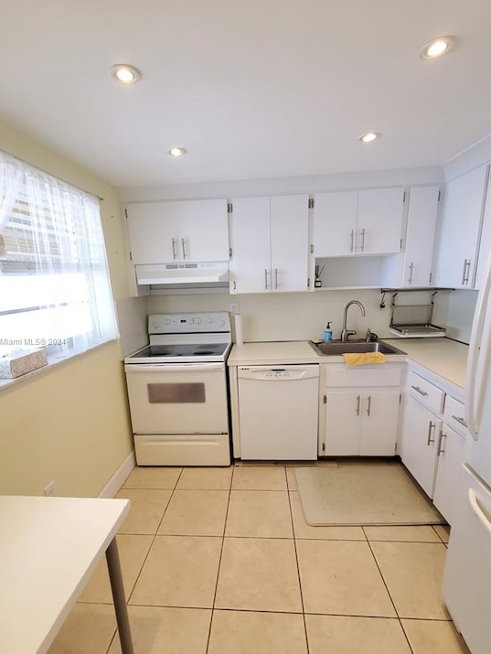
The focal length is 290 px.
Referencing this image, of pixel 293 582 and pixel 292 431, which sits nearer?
pixel 293 582

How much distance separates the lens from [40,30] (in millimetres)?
945

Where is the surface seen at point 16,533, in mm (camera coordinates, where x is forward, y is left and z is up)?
(876, 732, -661)

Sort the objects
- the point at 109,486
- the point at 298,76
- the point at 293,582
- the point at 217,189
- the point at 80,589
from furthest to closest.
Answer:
1. the point at 217,189
2. the point at 109,486
3. the point at 293,582
4. the point at 298,76
5. the point at 80,589

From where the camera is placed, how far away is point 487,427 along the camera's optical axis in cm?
106

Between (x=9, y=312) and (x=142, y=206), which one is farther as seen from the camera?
(x=142, y=206)

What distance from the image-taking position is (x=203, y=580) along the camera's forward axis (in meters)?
1.47

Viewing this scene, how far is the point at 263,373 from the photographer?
228 cm

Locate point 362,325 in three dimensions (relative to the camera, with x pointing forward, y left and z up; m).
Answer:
(2.82, -1.11, 0.00)

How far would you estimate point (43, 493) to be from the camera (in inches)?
57.3

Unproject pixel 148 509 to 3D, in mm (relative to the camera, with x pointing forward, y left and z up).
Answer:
(1969, 686, -1295)

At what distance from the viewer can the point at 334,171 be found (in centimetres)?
233

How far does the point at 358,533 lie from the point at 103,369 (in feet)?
6.60

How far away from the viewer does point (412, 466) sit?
2111mm

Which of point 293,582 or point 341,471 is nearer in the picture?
point 293,582

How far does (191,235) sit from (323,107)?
1.34 m

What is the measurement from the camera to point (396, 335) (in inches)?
107

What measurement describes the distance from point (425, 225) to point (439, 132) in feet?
2.55

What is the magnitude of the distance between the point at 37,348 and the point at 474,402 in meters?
2.04

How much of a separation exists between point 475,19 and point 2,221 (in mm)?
1927

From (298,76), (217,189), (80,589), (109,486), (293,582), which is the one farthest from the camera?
(217,189)

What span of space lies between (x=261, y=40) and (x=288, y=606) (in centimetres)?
234

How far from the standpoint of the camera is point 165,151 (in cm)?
183
